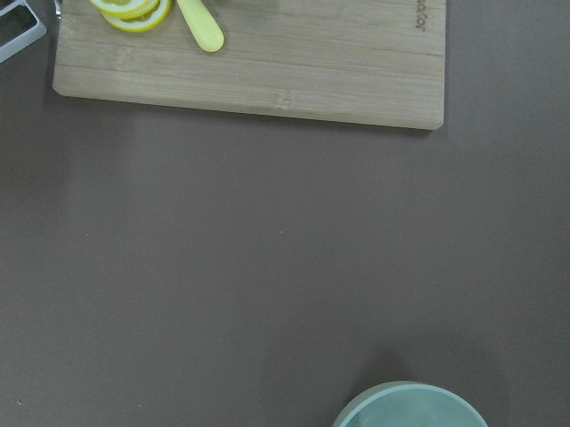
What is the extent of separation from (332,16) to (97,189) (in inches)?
9.89

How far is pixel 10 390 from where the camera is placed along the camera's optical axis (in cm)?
32.6

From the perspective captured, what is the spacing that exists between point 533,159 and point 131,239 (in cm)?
37.2

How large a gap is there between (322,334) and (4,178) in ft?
0.964

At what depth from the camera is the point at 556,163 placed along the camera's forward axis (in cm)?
39.1

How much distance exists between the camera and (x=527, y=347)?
1.231 feet

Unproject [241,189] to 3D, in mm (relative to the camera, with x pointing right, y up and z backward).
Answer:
(-38, 23, -358)

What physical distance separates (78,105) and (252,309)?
0.740 feet

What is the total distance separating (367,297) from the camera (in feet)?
1.190

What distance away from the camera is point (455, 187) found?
37.9 cm

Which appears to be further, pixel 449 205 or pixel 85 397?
pixel 449 205

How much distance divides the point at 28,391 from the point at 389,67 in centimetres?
40.5

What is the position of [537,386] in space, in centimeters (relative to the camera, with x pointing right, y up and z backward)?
(22.9, -15.5, -37.4)

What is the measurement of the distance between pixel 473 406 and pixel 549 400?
74 mm

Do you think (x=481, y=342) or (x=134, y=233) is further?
(x=481, y=342)

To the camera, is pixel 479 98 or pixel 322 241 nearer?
pixel 322 241

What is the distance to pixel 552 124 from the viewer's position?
394 millimetres

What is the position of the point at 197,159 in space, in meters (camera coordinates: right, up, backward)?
(-0.076, 0.048, -0.355)

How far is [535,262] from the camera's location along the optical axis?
15.04 inches

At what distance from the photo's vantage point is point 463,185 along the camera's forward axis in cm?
38.0

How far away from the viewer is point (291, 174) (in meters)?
0.363
